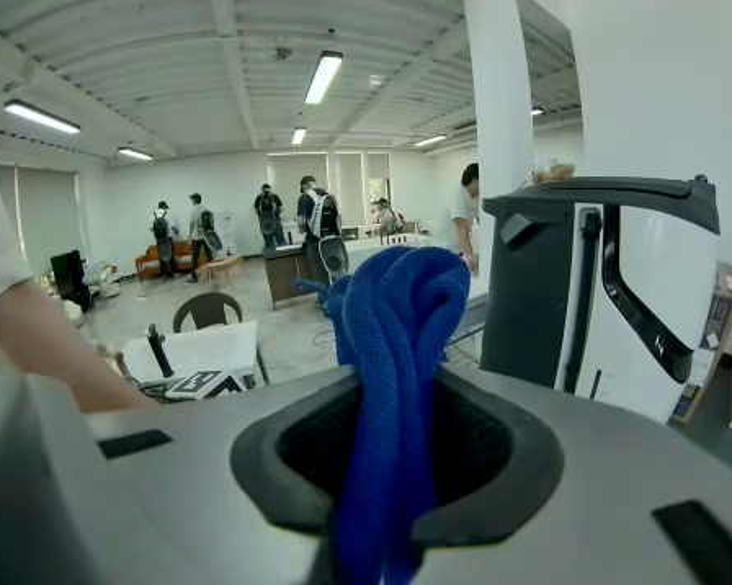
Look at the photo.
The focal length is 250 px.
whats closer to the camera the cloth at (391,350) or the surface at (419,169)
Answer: the cloth at (391,350)
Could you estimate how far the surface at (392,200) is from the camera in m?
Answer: 4.57 m
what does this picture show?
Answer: a gripper holds a bunched-up piece of fabric in a bright workspace, with people standing around in the background.
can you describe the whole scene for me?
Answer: it's a large white room with ceiling lights, tables and a dark chair, seen from just behind a grey gripper holding blue fabric. several people are standing further back, some wearing backpack-like gear, near an orange sofa and a desk. a big white and black piece of equipment stands on the right.
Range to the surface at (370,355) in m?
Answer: 0.10 m
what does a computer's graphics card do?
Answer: it processes and renders the images that get shown on the screen.
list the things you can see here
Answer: blue cloth, gripper, tables, chair, people, orange sofa, ceiling lights
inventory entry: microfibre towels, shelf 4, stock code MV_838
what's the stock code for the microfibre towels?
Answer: the stock code is MV_838.
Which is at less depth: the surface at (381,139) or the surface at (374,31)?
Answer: the surface at (374,31)
